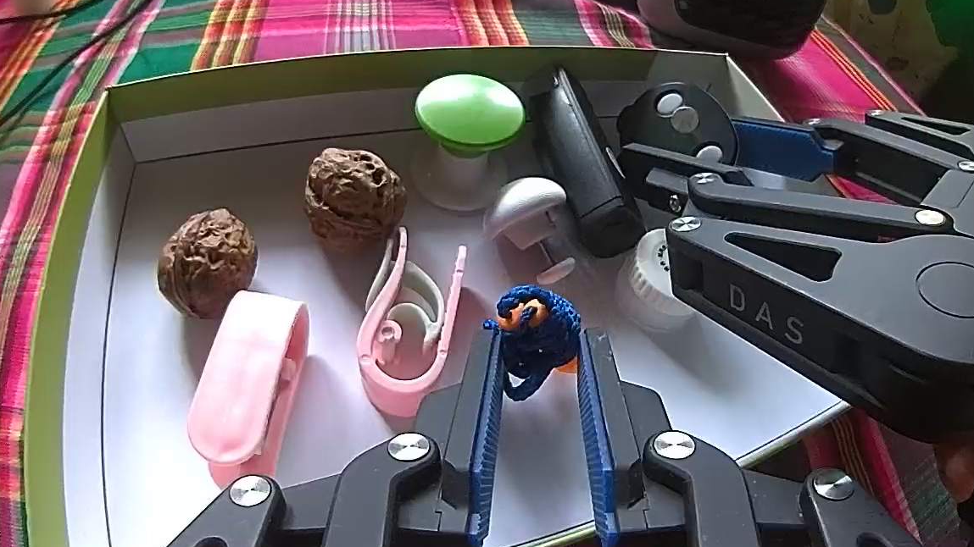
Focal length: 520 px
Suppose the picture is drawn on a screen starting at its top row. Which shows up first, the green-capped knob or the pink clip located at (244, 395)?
The green-capped knob.
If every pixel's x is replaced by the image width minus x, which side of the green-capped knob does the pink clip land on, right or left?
Right.
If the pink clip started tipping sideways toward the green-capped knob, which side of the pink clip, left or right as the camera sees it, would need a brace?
Right.
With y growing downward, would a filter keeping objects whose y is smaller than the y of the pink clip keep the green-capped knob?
Yes.
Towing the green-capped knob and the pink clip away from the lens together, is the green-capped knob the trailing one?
No.
